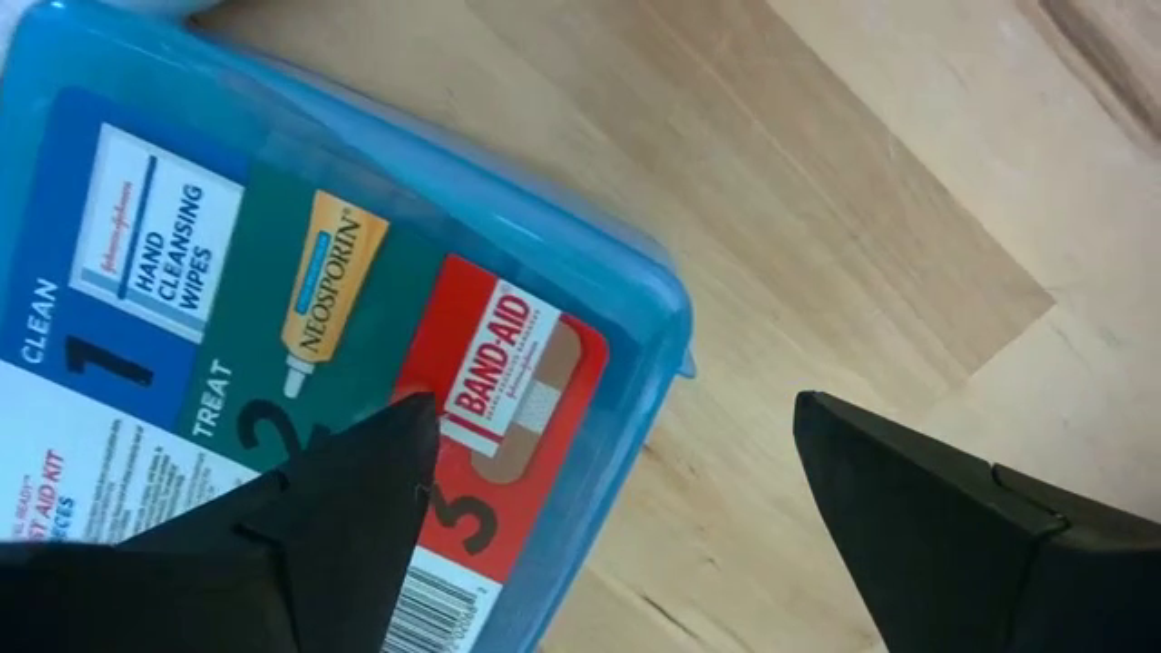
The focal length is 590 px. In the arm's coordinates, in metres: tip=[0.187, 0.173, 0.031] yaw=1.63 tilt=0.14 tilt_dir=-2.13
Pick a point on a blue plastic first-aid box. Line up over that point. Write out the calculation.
Blue plastic first-aid box: pixel (280, 262)
Going straight down, the gripper lands at: (636, 421)
Offset right in the picture ≈ -0.066 m
Offset up in the picture ≈ 0.030 m
Picture right, in the arm's axes = (cos(yaw), sin(yaw)) = (cos(1.63), sin(1.63)) = (-0.059, 0.998)
Picture up, in the arm's axes = (-sin(yaw), cos(yaw)) = (-0.998, -0.059)
Move = offset right * picture right + offset up * picture up = -0.066 * (-0.059, 0.998) + 0.030 * (-0.998, -0.059) = (-0.026, -0.068) m
Target = tip + move = (0.187, 0.173) + (-0.026, -0.068) = (0.161, 0.105) m
Distance to move = sqrt((-0.026)^2 + (-0.068)^2) = 0.073 m
Lined up already (within 0.02 m)? 0.073 >= 0.02, so no
